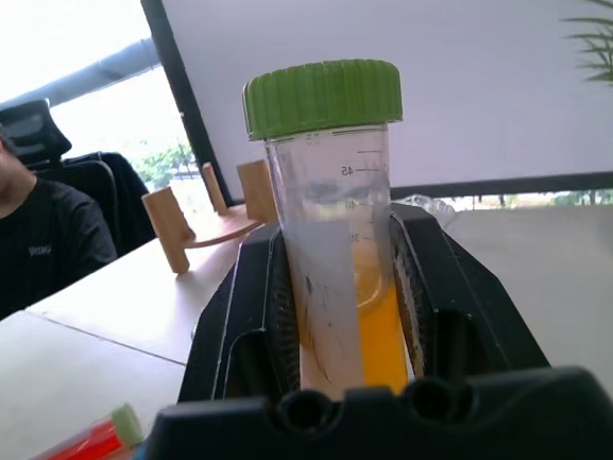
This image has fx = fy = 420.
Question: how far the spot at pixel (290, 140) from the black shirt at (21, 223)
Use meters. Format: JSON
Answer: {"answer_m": 1.210}

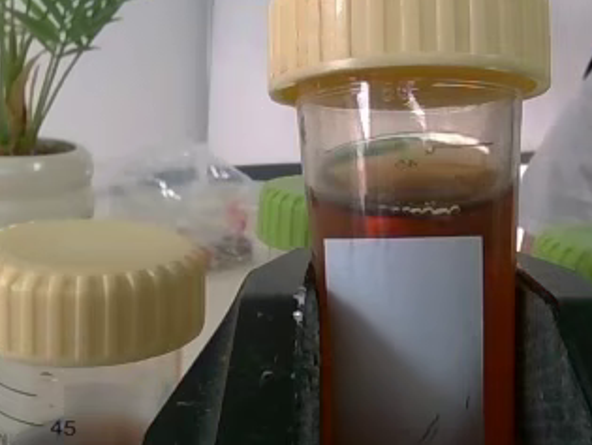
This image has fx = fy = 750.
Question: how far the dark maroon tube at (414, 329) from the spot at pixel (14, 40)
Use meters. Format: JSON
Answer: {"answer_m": 0.384}

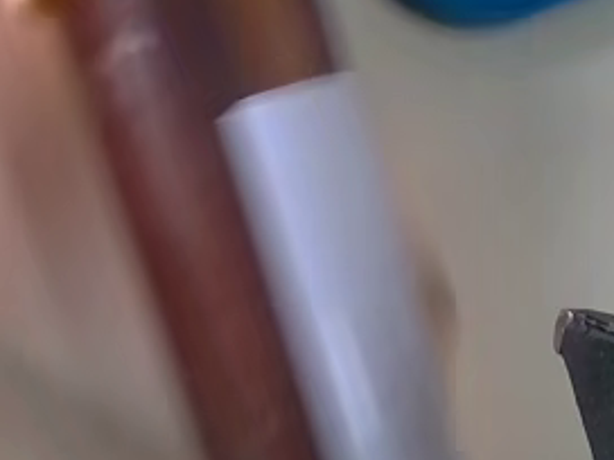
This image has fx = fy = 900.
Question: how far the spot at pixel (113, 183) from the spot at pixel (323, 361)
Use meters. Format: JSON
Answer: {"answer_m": 0.030}

